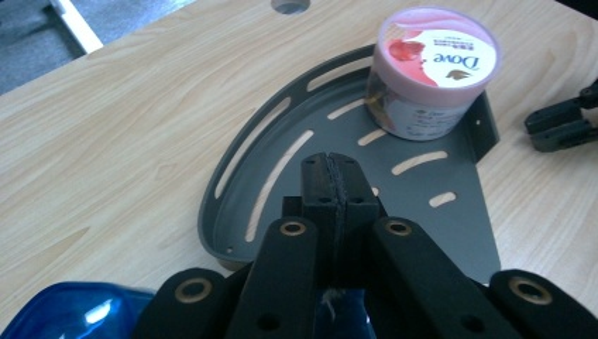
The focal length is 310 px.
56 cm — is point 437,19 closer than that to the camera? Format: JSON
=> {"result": true}
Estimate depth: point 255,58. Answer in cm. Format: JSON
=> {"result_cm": 33.7}
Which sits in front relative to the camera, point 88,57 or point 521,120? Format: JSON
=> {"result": "point 521,120"}
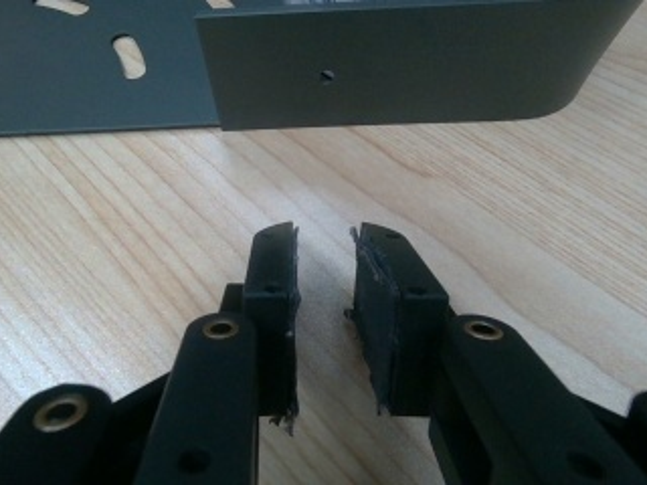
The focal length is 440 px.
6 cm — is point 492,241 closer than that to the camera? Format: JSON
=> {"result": false}
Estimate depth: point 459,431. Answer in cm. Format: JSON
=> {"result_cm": 6.8}
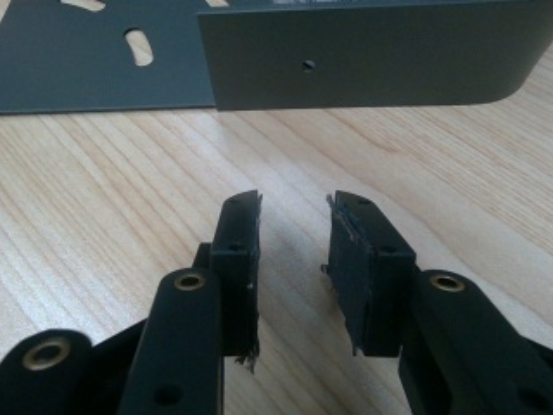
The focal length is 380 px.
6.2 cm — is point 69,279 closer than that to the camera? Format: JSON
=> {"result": false}
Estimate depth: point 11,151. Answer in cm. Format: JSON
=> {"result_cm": 13.3}
